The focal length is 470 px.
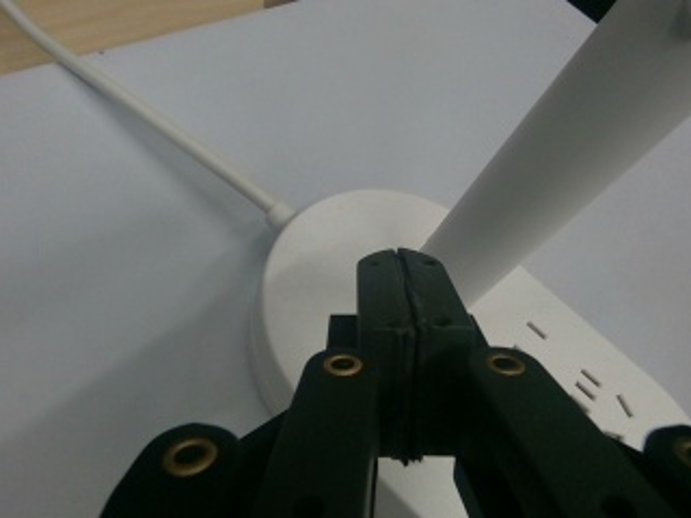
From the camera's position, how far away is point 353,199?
0.557ft

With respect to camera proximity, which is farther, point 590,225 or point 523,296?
point 590,225

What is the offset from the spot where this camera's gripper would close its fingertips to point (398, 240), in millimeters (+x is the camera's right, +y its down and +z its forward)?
(7, -13, 53)

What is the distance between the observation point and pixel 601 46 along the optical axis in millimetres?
75

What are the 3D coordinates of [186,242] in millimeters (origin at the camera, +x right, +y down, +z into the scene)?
(-59, -6, 174)

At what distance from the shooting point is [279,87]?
239 mm

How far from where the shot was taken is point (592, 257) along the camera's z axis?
24.5 centimetres

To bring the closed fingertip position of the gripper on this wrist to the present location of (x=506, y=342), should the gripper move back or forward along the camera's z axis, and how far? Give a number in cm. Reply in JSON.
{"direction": "forward", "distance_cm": 4.5}

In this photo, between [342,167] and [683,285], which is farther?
[683,285]

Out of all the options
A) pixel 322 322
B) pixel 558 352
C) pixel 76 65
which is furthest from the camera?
pixel 76 65

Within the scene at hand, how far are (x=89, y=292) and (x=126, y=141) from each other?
0.070 m

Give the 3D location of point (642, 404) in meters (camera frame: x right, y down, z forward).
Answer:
(0.104, 0.051, 0.161)

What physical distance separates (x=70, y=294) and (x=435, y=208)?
131 mm

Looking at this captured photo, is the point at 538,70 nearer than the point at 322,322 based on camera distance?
No

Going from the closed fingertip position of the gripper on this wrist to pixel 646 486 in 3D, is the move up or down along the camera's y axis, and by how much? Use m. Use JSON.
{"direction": "down", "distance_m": 0.018}

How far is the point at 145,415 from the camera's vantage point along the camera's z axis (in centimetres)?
13.9

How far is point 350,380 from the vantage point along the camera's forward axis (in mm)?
67

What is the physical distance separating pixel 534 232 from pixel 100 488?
130 millimetres

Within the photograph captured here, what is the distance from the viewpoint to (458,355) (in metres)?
0.076

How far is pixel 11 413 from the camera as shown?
0.129m

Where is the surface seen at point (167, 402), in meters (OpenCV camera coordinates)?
(-0.054, 0.044, 0.142)

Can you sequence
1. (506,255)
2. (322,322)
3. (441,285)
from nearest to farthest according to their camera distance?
(441,285) < (506,255) < (322,322)

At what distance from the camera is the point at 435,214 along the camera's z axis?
18.0cm

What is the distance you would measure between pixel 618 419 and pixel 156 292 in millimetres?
162

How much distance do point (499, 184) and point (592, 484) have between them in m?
0.065

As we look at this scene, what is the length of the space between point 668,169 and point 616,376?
23.0 centimetres

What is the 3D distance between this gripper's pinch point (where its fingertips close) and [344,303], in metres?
0.036
